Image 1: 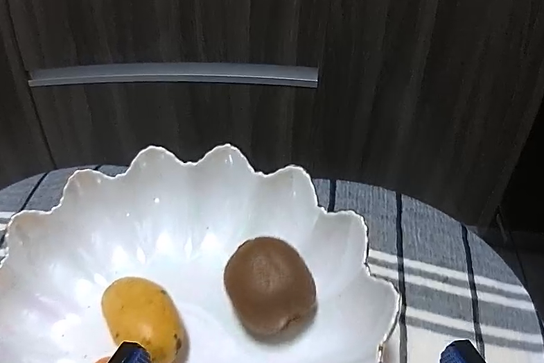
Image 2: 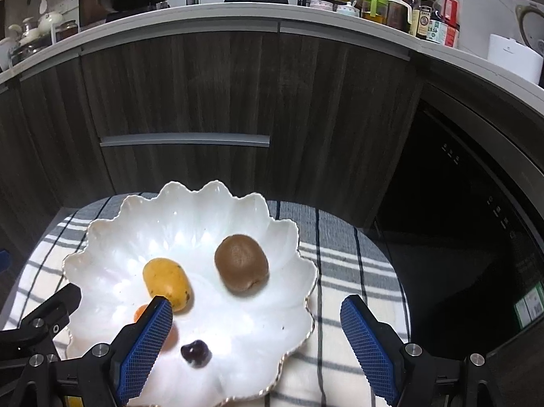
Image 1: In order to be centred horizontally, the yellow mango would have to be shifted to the right.
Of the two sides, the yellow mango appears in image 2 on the left.
